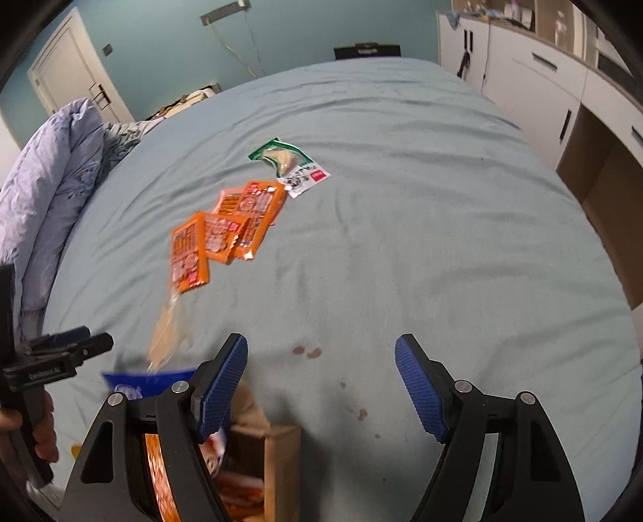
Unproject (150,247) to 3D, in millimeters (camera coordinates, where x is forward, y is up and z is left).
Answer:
(353, 36, 288)

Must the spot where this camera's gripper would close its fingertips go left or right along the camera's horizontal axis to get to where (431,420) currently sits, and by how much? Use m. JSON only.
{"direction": "right", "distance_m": 0.037}

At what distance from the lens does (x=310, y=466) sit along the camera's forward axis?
0.526ft

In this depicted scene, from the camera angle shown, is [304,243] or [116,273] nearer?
[304,243]

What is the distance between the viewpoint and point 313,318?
0.767 ft

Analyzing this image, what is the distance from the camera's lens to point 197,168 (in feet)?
1.493

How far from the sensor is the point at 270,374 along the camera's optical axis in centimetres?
21.2

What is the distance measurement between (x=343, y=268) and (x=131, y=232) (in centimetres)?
44.5

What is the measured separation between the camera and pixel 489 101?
394 millimetres

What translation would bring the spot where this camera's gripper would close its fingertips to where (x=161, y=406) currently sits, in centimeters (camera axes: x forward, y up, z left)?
(-6.8, -0.9, 5.4)

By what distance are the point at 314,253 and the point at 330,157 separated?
7.03 inches

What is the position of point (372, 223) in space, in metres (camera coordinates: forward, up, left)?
(0.277, 0.051, -0.057)

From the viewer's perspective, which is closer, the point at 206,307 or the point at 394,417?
the point at 394,417

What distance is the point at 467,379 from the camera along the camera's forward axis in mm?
170

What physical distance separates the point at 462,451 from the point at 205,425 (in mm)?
76

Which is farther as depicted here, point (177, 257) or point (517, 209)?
point (177, 257)

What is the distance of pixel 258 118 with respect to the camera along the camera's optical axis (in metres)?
0.523

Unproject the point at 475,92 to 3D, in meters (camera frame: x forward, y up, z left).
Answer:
(0.427, 0.444, -0.388)

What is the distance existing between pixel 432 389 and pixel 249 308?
8.37 inches

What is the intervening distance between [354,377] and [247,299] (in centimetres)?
13.6

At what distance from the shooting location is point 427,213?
268mm

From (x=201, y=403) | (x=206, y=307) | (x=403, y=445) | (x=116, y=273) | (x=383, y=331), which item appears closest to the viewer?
(x=201, y=403)

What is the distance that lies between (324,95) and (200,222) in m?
0.446

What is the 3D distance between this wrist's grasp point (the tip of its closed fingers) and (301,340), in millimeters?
102

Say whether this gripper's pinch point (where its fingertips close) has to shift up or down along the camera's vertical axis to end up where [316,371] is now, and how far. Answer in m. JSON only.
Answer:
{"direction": "down", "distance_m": 0.053}

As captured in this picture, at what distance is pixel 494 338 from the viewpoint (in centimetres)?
18.1

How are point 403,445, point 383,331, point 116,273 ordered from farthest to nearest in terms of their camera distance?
1. point 116,273
2. point 383,331
3. point 403,445
